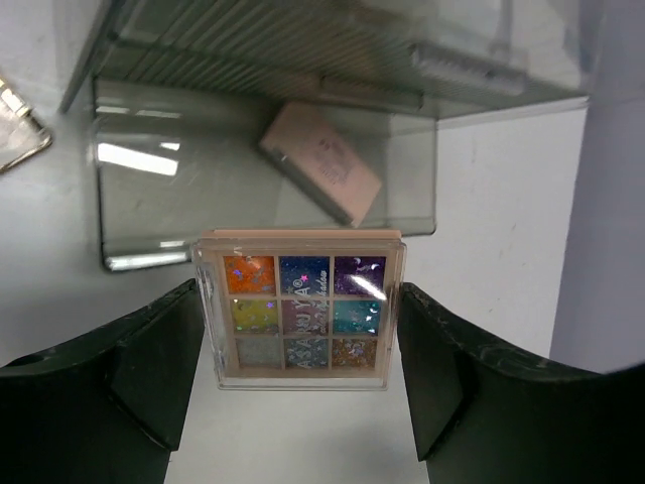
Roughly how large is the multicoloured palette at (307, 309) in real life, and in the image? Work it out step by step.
Actual size: about 6.7 cm
Endpoints: (206, 309), (395, 309)
Size in pixels = 395 - 206 = 189 px
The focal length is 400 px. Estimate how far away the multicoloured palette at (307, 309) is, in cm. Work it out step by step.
Depth = focal length * actual size / size in pixels = 400 * 6.7 / 189 = 14.2 cm
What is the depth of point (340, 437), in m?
0.350
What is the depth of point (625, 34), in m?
0.546
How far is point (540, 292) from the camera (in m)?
0.559
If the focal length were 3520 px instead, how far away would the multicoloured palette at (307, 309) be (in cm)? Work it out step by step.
Depth = focal length * actual size / size in pixels = 3520 * 6.7 / 189 = 124.8 cm
